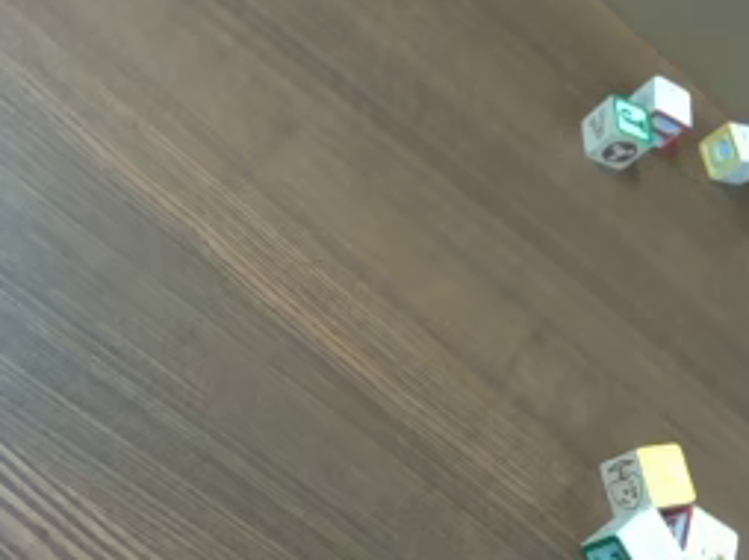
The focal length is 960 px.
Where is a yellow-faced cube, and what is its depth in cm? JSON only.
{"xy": [644, 476], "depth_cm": 46.5}
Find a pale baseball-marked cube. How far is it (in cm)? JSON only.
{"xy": [629, 552], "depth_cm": 44.0}
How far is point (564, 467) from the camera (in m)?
0.479
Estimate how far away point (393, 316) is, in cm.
46.8
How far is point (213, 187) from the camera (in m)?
0.450
